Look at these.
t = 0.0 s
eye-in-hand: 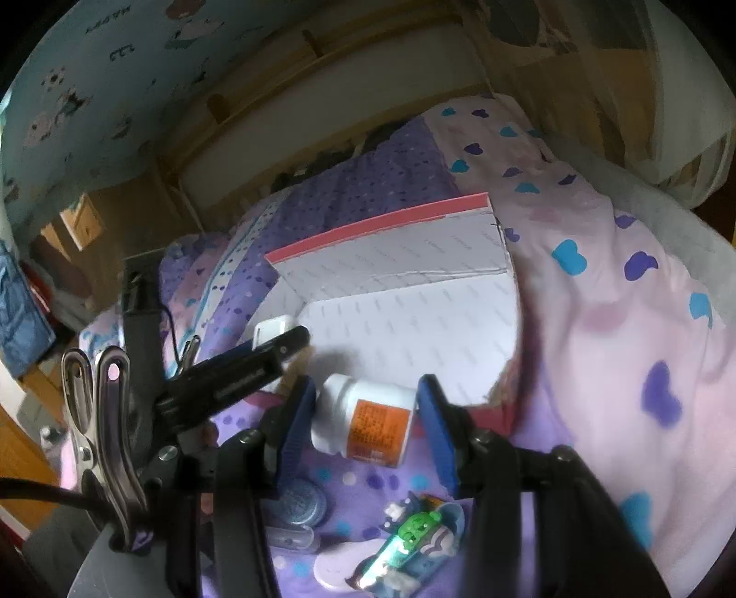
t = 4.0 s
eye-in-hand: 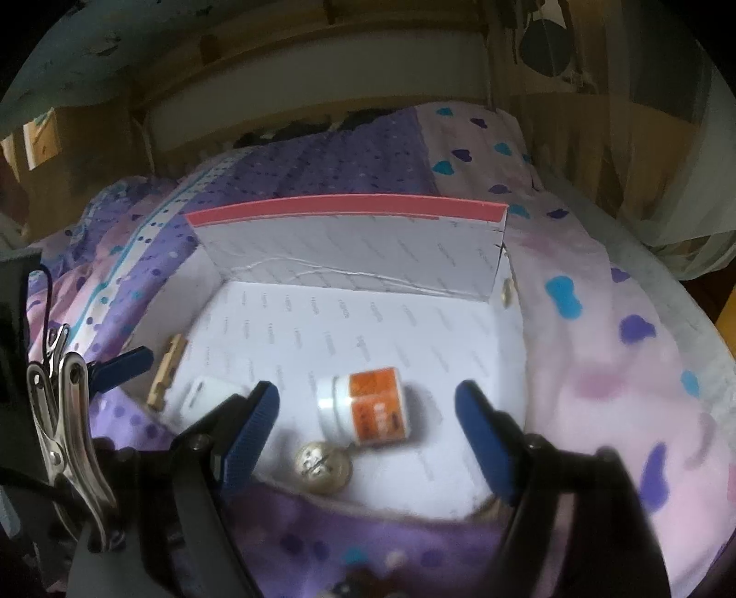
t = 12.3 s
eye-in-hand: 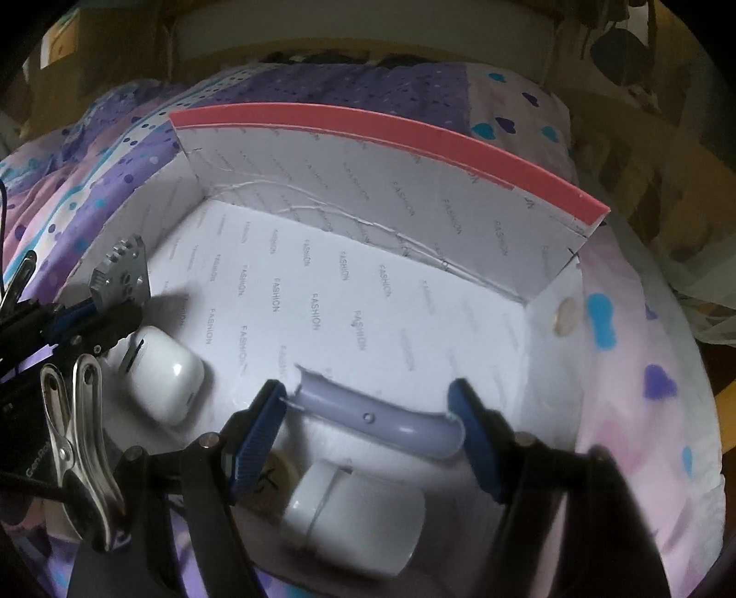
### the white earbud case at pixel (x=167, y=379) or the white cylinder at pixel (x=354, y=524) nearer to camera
white cylinder

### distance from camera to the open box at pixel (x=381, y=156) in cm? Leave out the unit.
12.6

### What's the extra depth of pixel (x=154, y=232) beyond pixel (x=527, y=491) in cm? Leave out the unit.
12.6

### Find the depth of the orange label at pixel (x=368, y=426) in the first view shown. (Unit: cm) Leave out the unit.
10.4

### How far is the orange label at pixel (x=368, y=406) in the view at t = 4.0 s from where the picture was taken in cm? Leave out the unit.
12.6

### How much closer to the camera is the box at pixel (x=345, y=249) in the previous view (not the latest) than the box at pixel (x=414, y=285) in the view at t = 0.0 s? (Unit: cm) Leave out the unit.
9.2

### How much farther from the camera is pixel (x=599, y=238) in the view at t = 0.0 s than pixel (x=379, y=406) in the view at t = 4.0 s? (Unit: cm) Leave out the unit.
8.9

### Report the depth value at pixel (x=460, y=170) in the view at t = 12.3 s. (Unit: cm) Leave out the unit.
11.4

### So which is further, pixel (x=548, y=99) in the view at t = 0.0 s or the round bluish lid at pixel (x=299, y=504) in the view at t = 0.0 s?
pixel (x=548, y=99) in the view at t = 0.0 s

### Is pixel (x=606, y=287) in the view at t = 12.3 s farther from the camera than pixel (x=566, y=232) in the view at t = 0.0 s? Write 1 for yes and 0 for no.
0

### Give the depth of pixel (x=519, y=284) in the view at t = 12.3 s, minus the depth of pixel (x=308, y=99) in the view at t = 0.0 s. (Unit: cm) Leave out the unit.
-92.1

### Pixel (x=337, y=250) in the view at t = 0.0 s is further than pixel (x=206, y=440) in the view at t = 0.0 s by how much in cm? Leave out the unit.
15.3

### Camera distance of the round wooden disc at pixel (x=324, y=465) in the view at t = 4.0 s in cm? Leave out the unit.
13.6

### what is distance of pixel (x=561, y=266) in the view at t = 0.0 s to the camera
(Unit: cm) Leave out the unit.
21.9

